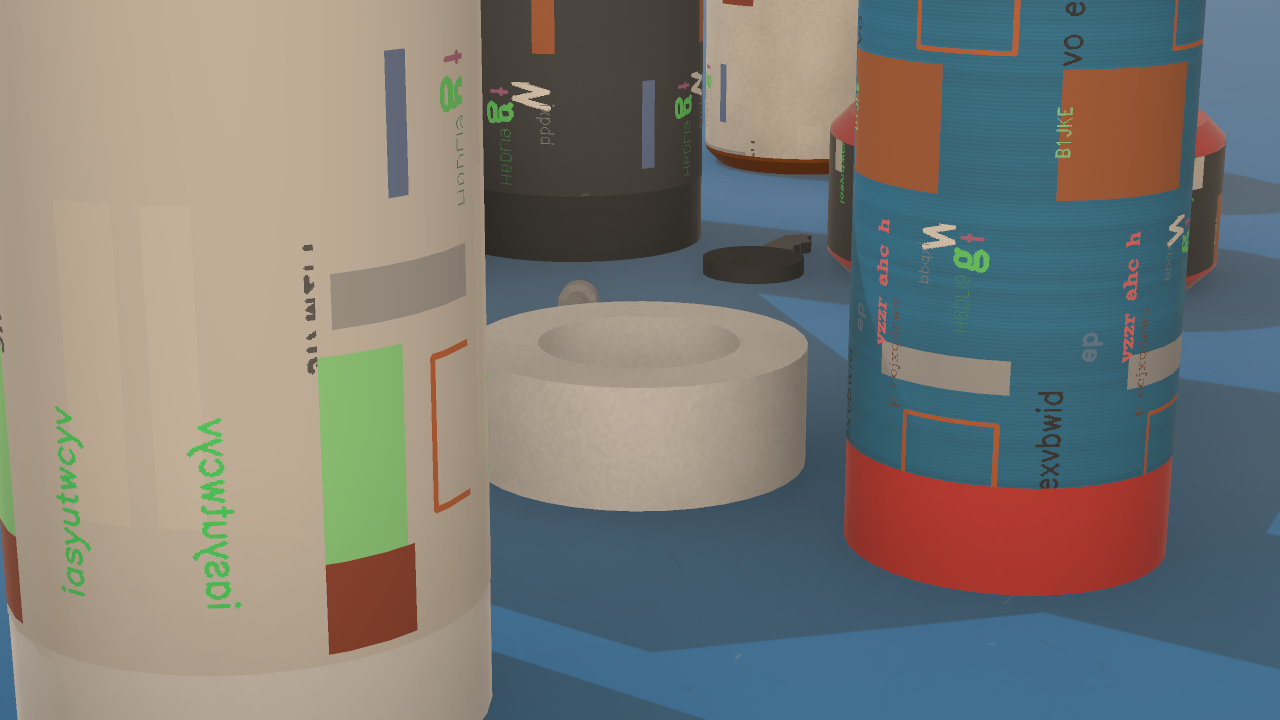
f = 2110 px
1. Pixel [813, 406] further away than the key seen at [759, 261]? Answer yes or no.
No.
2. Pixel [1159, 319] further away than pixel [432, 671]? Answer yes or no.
Yes.
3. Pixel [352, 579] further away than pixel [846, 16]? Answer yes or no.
No.
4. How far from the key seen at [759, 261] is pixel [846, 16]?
13.2 centimeters.
